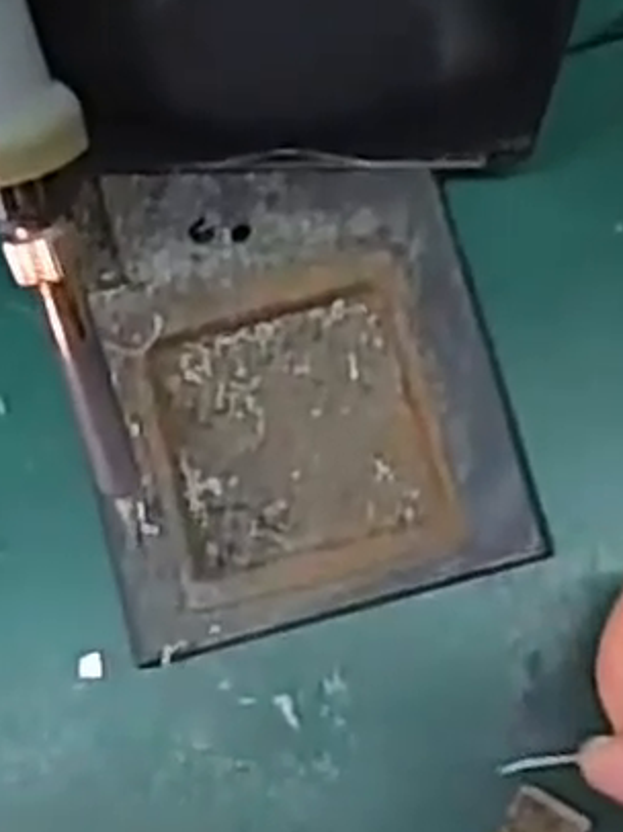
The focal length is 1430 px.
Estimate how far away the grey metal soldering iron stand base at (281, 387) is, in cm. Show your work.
Endpoints: (190, 173), (316, 620)
Real size ≈ 11.3 cm
Size in pixels = √((316 − 190)² + (620 − 173)²) = 464 px
Depth = focal length × real size / size in pixels = 1430 × 11.3 / 464 = 34.8 cm
